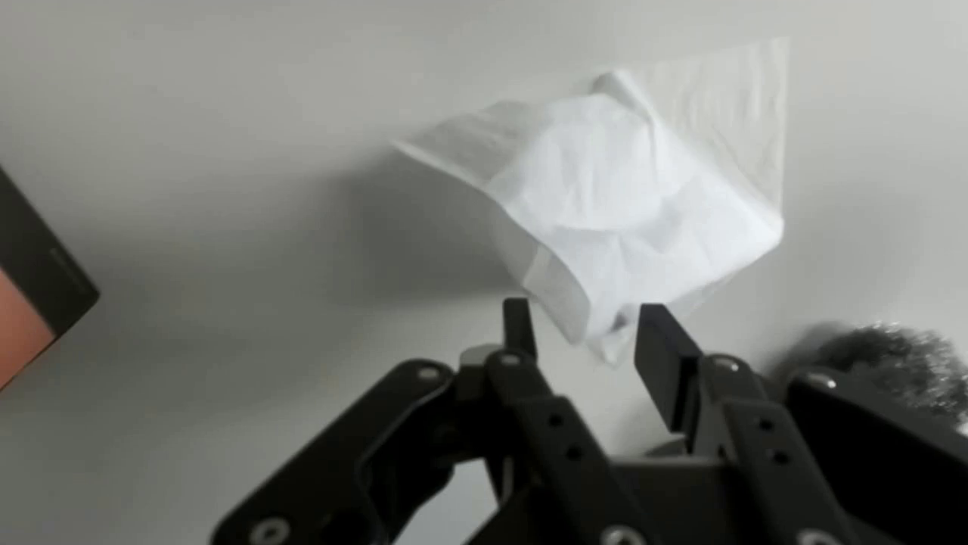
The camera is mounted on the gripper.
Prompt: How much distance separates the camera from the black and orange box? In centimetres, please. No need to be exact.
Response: 23 centimeters

